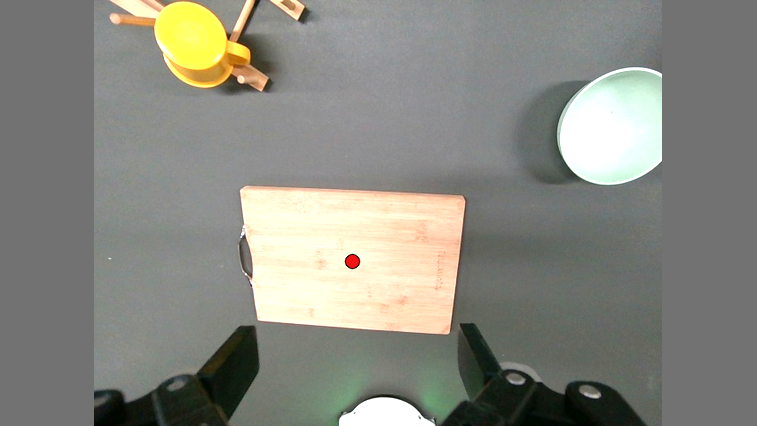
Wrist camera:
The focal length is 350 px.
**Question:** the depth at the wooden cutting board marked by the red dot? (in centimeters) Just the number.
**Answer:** 53.7

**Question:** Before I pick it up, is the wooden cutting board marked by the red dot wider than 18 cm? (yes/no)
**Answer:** yes

